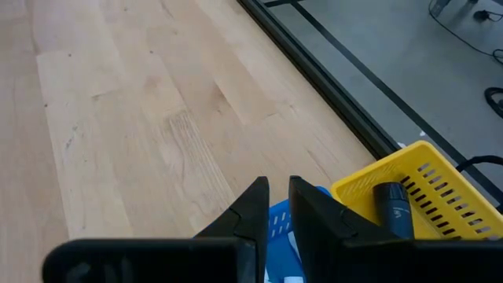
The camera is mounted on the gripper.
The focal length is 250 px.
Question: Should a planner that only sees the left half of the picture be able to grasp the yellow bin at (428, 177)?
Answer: no

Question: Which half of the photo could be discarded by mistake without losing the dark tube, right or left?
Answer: left

